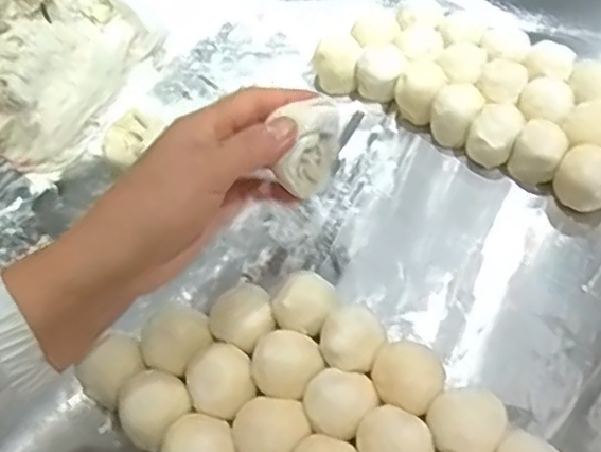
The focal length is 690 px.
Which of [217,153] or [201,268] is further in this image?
[201,268]

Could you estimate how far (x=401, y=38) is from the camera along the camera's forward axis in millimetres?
573

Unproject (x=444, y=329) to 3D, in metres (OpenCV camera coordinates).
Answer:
(0.098, 0.070, 0.459)

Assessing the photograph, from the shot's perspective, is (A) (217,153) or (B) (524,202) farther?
(B) (524,202)

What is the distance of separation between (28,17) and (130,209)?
31.8 cm

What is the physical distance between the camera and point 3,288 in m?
0.34

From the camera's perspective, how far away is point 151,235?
0.36m

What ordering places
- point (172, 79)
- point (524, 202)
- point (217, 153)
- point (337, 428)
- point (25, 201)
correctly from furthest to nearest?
point (172, 79)
point (25, 201)
point (524, 202)
point (337, 428)
point (217, 153)

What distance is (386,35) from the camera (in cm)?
57.8

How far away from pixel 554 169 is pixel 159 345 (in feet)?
0.99

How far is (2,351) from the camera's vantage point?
1.106 feet

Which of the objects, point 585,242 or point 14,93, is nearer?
point 585,242

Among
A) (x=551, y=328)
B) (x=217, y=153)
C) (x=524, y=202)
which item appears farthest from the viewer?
(x=524, y=202)

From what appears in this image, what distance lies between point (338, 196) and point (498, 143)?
12.8cm

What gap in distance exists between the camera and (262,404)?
41.3 cm

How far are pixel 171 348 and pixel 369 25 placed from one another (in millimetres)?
330

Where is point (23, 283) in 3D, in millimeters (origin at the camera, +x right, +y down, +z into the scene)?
(-137, 29, 352)

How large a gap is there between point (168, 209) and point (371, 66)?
0.27 metres

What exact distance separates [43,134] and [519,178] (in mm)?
384

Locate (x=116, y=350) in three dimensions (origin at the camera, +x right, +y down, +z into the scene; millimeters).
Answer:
(-114, 77, 435)

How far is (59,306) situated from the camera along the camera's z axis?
36.3cm

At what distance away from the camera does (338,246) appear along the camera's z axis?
50.9 centimetres

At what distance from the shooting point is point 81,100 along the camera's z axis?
598mm
